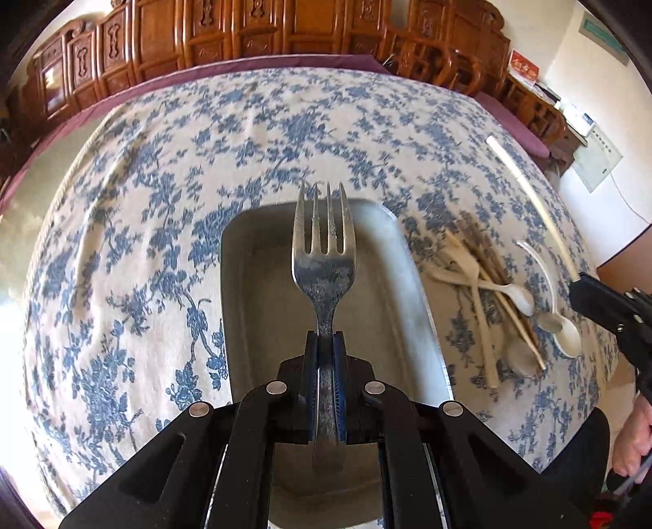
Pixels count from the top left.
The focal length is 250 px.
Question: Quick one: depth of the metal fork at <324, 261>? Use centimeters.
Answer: Approximately 11.0 cm

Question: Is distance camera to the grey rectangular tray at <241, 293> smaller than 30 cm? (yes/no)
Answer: Yes

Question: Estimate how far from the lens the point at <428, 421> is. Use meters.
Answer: Approximately 0.067 m

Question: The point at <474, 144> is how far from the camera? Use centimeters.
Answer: Approximately 35.7 cm

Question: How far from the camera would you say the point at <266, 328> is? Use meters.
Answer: Approximately 0.179 m

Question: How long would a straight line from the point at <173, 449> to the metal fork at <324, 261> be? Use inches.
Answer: Approximately 3.7 in

